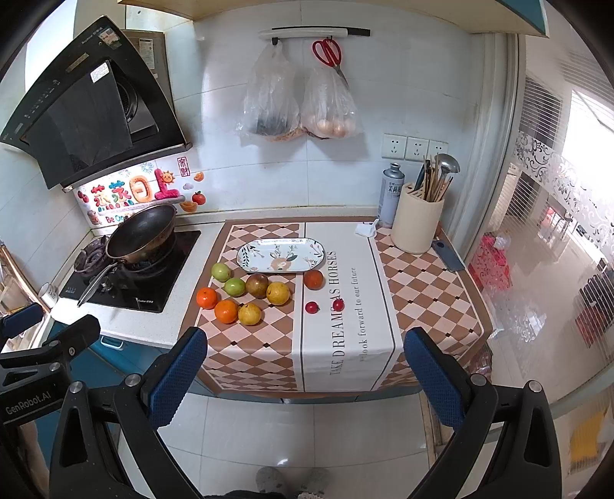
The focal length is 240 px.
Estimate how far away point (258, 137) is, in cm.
70.6
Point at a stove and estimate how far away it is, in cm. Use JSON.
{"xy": [144, 285], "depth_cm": 67.2}
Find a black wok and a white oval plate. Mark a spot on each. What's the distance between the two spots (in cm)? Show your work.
Black wok: pixel (137, 238), depth ≈ 75.3 cm
White oval plate: pixel (261, 255), depth ≈ 75.7 cm
Difference across the image ≈ 51.7 cm
Depth difference = 75.7 - 75.3 = 0.4 cm
Distance = sqrt(difference across the image^2 + depth difference^2) = sqrt(51.7^2 + 0.4^2) = 51.7 cm
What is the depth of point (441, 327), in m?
0.533
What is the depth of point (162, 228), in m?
0.768
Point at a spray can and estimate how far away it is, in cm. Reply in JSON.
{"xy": [393, 179], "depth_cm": 72.3}
